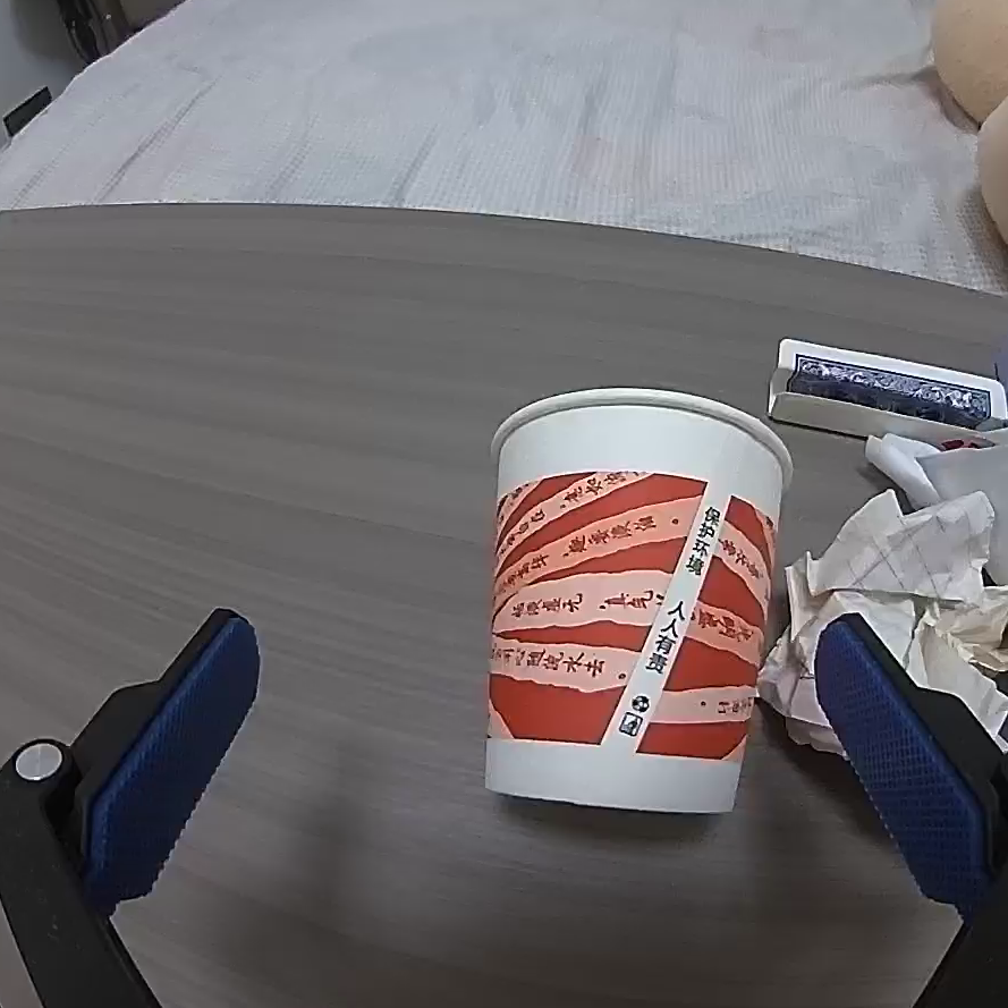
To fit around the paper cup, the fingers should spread 6 centimetres.
